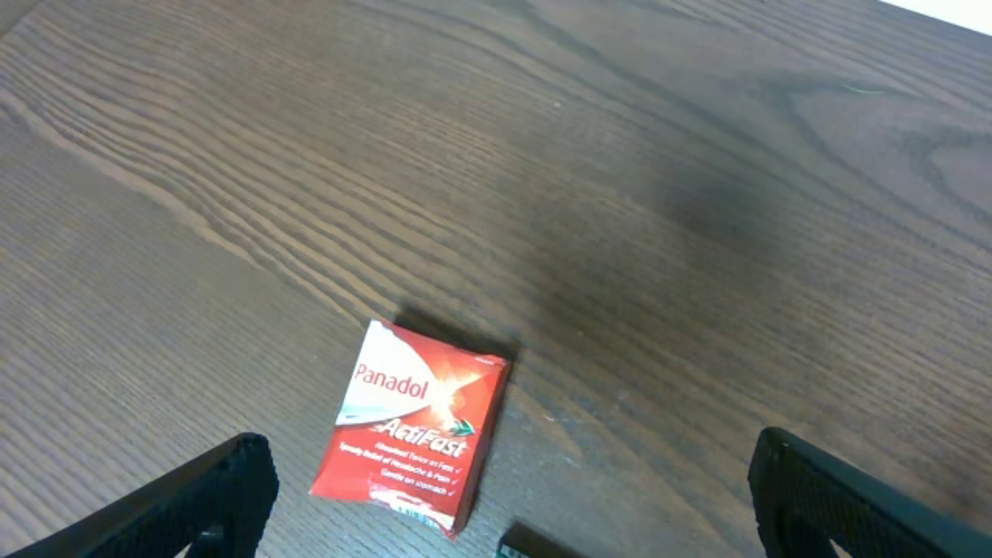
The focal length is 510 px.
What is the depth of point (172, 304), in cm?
29.8
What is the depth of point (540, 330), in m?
0.276
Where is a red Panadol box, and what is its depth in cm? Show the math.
Location: (405, 456)
Edges: (388, 506), (439, 342)
Apparent size = sqrt((439 - 388)^2 + (506 - 342)^2) = 172 px
True size: about 7.7 cm
Distance = focal length * true size / apparent size = 510 * 7.7 / 172 = 22.8 cm
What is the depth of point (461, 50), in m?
0.342
